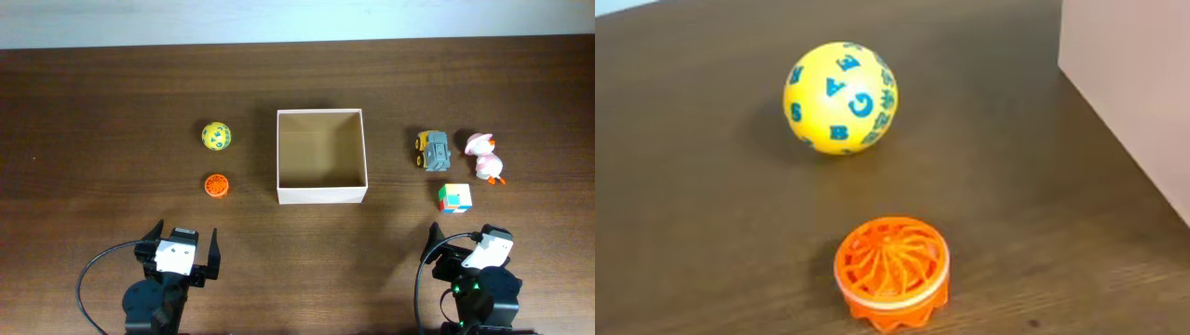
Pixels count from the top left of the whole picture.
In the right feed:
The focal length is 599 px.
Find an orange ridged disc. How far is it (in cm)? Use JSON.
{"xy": [895, 271], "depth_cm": 26.1}
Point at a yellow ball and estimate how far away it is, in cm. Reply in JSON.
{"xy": [839, 98], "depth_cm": 31.8}
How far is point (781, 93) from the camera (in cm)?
42.9
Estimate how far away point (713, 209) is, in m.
0.352
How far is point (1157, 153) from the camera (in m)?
0.296
